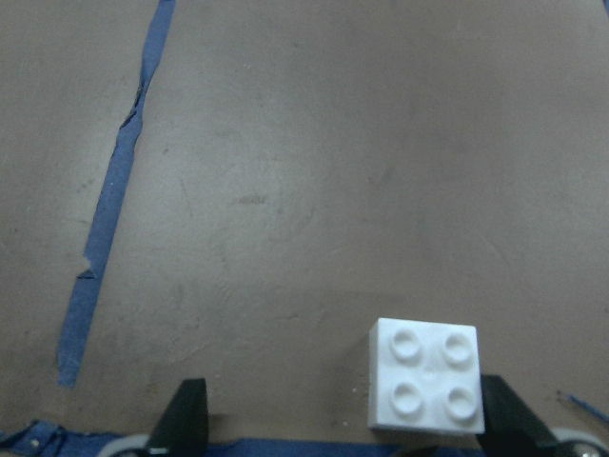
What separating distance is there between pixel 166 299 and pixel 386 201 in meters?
0.096

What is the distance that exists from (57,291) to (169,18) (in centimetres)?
15.0

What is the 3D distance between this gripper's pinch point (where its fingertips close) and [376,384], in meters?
0.025

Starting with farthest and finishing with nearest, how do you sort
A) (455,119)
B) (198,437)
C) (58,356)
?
1. (455,119)
2. (58,356)
3. (198,437)

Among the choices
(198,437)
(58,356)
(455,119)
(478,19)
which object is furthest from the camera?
(478,19)

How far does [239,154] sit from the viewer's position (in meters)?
0.194

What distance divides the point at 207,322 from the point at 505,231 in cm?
12.3

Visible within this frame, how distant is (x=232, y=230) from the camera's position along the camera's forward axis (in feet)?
0.585

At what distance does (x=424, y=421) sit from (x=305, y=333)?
0.165 feet

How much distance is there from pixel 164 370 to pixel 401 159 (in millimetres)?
128

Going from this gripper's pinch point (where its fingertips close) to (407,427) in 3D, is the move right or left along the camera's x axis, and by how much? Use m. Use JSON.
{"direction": "right", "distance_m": 0.018}

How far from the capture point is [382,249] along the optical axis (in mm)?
176

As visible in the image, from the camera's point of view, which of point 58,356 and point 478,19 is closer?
point 58,356

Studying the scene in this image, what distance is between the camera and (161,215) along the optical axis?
18.1 centimetres

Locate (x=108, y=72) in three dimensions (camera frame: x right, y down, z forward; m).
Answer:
(-0.098, -0.074, 0.213)

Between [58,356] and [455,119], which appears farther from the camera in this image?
[455,119]

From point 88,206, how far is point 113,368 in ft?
0.225

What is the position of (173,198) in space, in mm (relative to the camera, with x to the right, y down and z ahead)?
(-57, -11, 184)

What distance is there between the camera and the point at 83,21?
229 millimetres

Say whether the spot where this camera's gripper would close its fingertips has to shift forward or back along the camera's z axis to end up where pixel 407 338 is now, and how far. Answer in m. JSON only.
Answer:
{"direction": "back", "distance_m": 0.019}

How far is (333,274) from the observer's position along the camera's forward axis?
0.171m

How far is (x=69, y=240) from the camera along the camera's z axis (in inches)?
6.91

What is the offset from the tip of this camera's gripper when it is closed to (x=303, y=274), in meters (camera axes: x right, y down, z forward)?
(-0.014, -0.041, 0.011)

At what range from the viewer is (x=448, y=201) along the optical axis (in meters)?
0.185

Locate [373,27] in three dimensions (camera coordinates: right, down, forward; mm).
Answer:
(33, -103, 229)

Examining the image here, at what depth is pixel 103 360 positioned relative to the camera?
0.511 feet

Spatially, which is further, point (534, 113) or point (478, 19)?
point (478, 19)
